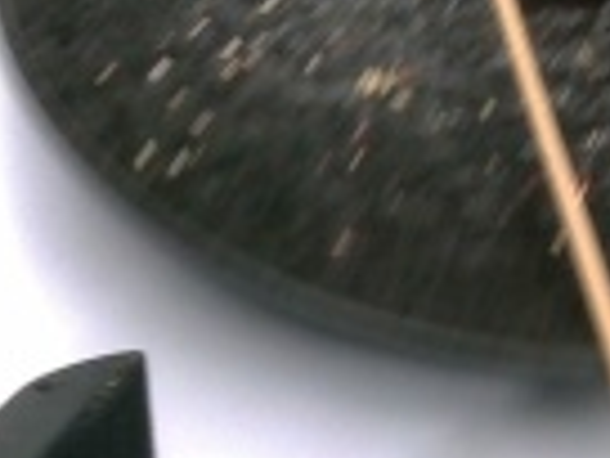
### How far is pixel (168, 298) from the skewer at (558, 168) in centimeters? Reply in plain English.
It comes to 7 centimetres.

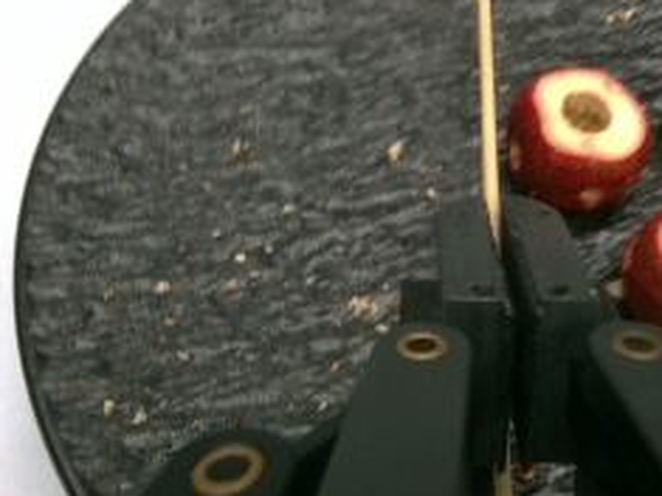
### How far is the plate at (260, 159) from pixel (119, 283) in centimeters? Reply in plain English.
It comes to 4 centimetres.

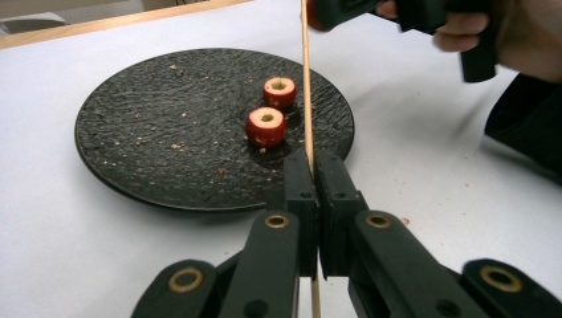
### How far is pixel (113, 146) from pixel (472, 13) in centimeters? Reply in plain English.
It comes to 27 centimetres.

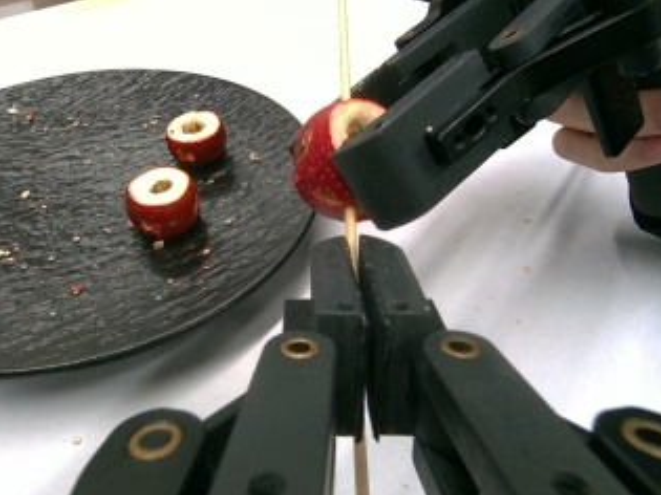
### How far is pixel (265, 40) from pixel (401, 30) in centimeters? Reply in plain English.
It comes to 12 centimetres.

